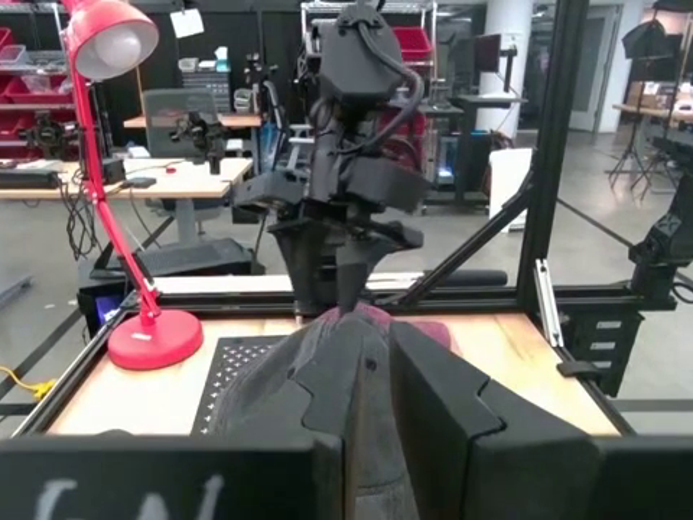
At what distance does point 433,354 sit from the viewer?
0.086 m

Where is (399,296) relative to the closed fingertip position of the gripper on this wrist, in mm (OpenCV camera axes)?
(87, 46, 734)

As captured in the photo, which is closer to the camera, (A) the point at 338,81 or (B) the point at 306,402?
(B) the point at 306,402

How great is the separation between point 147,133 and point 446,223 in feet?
7.523

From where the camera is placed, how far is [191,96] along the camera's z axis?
2736 mm

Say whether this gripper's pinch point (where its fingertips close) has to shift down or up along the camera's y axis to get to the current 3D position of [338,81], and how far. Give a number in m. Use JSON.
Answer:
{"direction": "up", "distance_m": 0.153}

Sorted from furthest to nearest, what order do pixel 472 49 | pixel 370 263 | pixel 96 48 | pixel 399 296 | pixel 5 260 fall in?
pixel 472 49 → pixel 5 260 → pixel 399 296 → pixel 96 48 → pixel 370 263

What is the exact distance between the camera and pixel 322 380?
7.4 centimetres

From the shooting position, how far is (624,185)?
4820 millimetres

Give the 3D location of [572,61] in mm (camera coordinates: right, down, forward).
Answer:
(334, -293, 696)

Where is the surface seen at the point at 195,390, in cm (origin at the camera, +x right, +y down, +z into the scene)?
(-21.7, 18.8, 66.3)

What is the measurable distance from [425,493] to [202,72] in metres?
3.956

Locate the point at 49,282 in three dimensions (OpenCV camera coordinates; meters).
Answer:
(-1.928, 0.146, 2.972)

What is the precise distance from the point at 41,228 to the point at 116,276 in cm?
316.0

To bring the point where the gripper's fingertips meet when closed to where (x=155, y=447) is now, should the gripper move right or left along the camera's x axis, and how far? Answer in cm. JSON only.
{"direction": "left", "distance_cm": 2.2}

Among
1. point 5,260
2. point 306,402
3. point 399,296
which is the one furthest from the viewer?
point 5,260

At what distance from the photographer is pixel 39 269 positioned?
10.347 feet

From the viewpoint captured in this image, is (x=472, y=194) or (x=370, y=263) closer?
(x=370, y=263)

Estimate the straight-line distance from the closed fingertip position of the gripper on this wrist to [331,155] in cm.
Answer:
31.0

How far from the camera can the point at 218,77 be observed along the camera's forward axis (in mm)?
3599

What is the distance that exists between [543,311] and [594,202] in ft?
13.250

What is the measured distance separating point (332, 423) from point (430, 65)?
3.943m

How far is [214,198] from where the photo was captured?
202.8 centimetres

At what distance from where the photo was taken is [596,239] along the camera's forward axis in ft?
11.634

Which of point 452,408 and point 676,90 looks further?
point 676,90

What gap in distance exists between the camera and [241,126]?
3515 mm

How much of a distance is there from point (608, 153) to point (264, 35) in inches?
149.98
